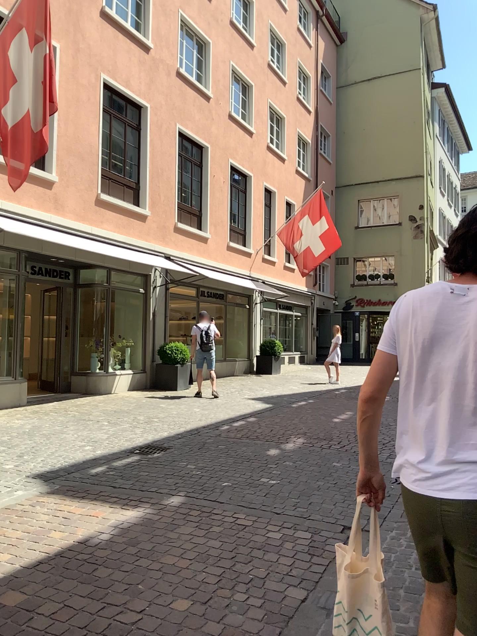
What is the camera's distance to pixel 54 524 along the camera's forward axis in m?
3.63

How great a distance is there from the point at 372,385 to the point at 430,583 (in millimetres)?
600

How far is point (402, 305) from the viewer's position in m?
1.53

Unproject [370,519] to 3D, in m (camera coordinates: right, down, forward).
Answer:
(0.43, 0.66, 1.73)

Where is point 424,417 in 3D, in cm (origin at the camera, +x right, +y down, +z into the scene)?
(51, 28, 145)

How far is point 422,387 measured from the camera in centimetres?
146

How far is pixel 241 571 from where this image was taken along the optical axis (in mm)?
3049

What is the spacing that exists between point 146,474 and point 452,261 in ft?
13.3

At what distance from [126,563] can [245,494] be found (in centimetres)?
151

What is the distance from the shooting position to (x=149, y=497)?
4.28 m

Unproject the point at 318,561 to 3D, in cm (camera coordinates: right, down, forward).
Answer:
(48, 150, 324)

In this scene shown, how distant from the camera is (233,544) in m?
3.42

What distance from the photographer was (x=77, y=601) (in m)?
2.65

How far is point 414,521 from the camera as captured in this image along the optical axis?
4.76 ft

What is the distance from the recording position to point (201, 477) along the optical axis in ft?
15.9
